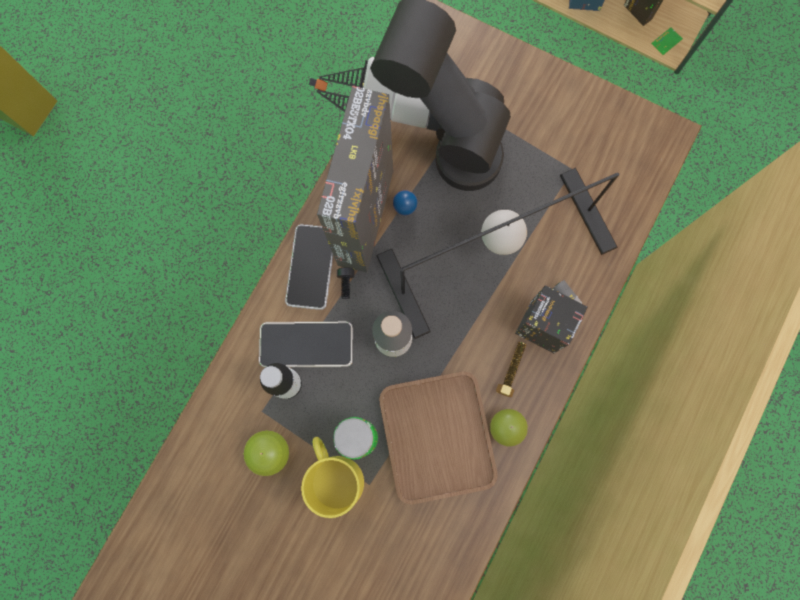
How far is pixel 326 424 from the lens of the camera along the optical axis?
1.182 meters

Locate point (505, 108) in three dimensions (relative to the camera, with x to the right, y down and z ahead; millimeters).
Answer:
(168, -305, 1132)

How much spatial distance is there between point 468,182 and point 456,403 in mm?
378

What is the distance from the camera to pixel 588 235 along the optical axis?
4.067 feet

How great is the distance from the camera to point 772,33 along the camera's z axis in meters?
2.186

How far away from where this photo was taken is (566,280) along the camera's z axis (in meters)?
1.225

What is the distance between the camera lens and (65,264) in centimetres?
206.9

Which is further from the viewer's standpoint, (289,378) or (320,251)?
(320,251)

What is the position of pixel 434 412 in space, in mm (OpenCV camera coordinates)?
(57, 187, 1181)

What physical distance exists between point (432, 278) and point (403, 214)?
12.2 cm

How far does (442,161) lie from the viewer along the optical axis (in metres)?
1.231

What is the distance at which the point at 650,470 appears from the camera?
1.091 metres

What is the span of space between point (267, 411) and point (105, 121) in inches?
54.49

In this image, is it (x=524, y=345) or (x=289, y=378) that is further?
(x=524, y=345)

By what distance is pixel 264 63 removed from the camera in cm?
218.5

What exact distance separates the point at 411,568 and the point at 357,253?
511 millimetres

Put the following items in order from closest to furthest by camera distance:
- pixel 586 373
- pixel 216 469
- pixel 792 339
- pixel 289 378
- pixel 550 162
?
pixel 792 339
pixel 289 378
pixel 216 469
pixel 550 162
pixel 586 373
